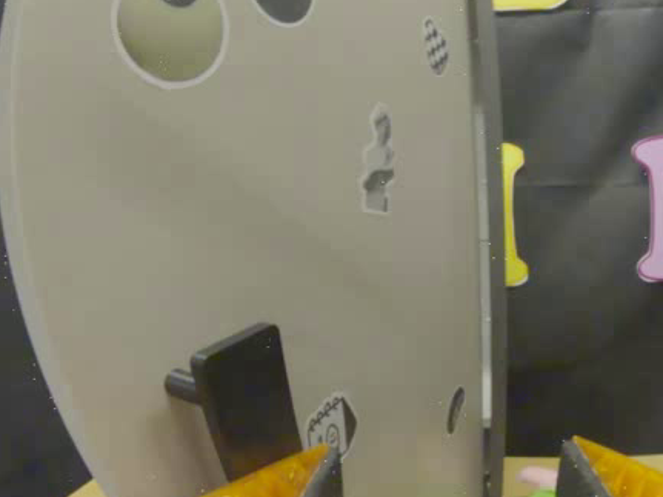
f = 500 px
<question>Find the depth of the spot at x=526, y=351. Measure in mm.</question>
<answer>Around 902 mm.</answer>
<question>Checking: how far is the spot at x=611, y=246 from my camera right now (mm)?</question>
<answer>Around 802 mm.</answer>
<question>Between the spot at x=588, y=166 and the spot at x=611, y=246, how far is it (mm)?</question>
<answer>Around 176 mm.</answer>
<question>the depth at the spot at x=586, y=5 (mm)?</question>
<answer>Around 722 mm.</answer>
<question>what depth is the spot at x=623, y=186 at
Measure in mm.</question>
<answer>Around 772 mm.</answer>
